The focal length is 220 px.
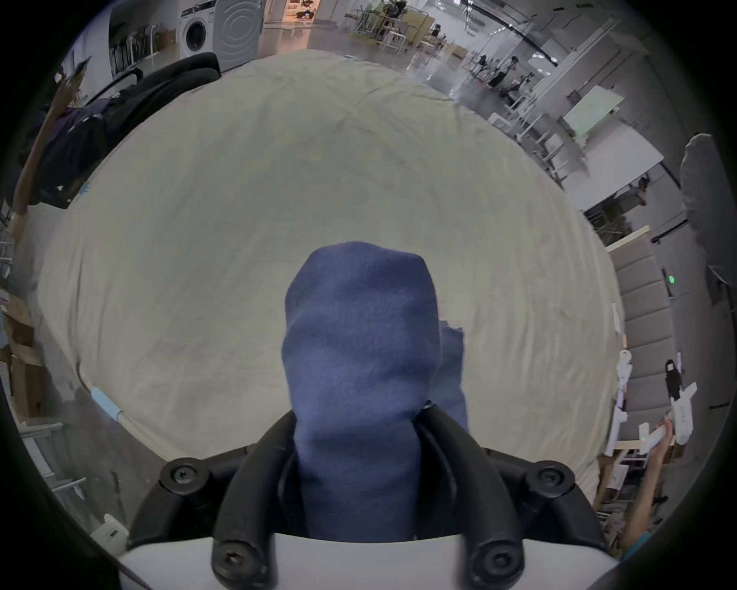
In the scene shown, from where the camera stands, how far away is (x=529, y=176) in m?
0.556

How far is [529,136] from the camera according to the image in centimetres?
276.0

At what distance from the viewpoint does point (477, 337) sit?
268 millimetres

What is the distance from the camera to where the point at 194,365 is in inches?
6.11

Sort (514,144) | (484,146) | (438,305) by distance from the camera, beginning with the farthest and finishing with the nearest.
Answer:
1. (514,144)
2. (484,146)
3. (438,305)

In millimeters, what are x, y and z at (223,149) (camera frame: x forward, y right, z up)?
(233, -218, 220)

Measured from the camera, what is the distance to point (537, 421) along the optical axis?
0.875ft

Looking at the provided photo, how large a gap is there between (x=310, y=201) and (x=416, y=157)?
23.4cm

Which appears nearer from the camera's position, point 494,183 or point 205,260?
point 205,260

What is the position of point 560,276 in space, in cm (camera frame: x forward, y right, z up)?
(41.1, 48.3, 4.9)

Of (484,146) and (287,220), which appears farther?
(484,146)

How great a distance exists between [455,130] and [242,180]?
0.566 m

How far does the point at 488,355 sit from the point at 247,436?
0.992 feet

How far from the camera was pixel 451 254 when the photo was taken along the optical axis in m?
0.295

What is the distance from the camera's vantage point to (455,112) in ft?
1.742

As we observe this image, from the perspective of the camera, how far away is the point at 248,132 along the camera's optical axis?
0.255m

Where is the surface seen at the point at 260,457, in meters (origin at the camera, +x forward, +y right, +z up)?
(0.051, -0.034, -0.051)

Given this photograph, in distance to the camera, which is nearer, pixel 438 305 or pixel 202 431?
pixel 202 431

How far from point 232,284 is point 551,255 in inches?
25.48

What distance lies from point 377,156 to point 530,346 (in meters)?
0.410

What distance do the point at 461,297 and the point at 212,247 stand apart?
1.021 ft

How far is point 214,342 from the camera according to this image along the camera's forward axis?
16.8cm

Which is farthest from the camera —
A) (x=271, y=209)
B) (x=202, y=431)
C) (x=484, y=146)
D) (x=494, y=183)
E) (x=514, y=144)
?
(x=514, y=144)
